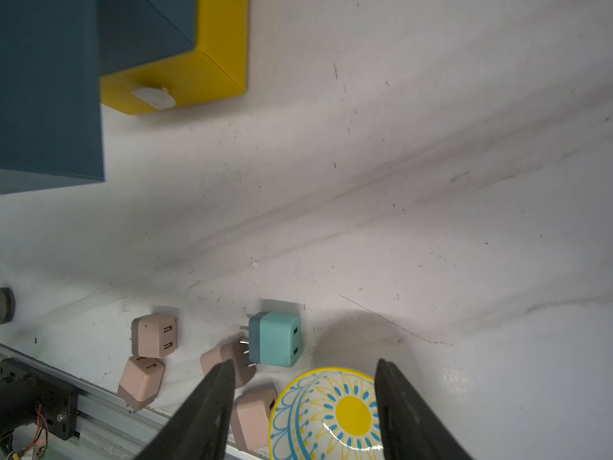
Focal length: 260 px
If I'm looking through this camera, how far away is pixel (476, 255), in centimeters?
20.8cm
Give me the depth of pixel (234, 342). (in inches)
10.5in
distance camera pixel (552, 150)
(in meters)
0.194m
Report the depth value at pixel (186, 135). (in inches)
12.3in
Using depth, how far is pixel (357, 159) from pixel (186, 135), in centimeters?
21.2cm
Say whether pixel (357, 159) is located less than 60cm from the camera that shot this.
Yes
